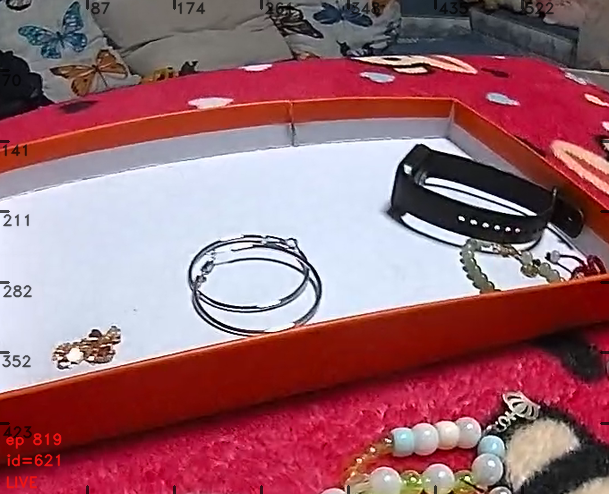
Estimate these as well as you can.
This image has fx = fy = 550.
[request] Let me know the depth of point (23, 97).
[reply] 1196 millimetres
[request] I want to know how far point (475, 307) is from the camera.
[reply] 177 millimetres
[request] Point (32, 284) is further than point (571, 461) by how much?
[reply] 58 millimetres
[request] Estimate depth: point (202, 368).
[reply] 150 millimetres
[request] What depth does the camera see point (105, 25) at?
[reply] 1575 millimetres
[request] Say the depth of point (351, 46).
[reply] 1925 millimetres
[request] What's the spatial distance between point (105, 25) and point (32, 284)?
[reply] 1624 millimetres
